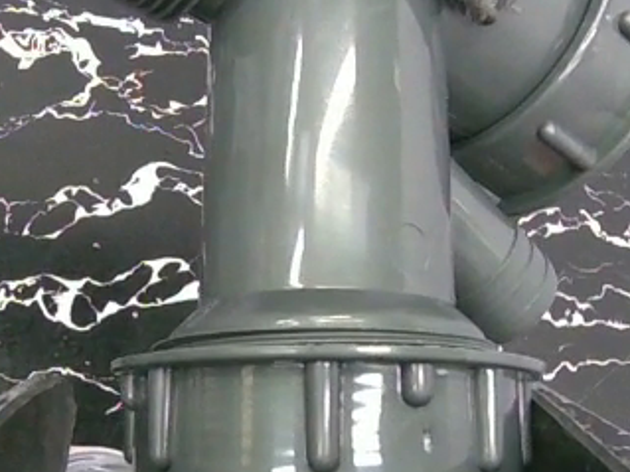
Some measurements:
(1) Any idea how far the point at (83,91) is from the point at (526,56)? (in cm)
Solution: about 30.9 cm
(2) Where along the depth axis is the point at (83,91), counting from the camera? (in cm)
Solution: about 40.7 cm
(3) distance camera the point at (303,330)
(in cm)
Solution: about 10.7 cm
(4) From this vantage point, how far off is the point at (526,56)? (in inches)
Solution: about 5.7 in
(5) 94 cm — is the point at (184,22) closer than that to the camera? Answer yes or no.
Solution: yes
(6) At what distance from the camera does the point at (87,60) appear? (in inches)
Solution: about 16.4 in
